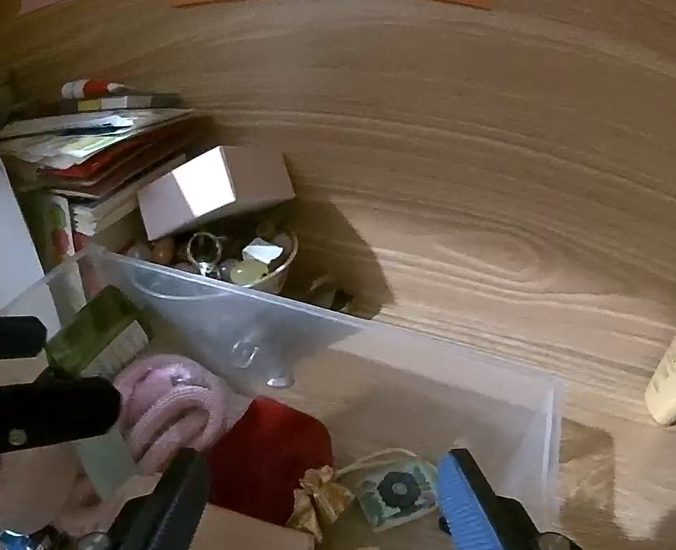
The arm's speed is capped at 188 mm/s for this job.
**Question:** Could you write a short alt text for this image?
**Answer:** Gripper parts over a clear plastic container of assorted small belongings on a wood-grain surface.

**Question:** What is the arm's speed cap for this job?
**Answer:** 188 mm/s

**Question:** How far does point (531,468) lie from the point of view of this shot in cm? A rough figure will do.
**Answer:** Approx. 13 centimeters.

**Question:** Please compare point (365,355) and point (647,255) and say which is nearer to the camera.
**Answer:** Point (365,355).

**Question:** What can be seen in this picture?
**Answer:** A clear plastic container holding assorted items sits on a wood-grain surface, with a stack of books and papers, a bowl of small objects and a pale box behind it, and dark gripper parts in the foreground.

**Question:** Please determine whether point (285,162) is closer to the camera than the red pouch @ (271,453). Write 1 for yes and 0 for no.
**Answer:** 0

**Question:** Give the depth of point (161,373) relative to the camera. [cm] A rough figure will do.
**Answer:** Approx. 21 centimeters.

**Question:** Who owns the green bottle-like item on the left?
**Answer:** I can't tell who owns it from the photo.

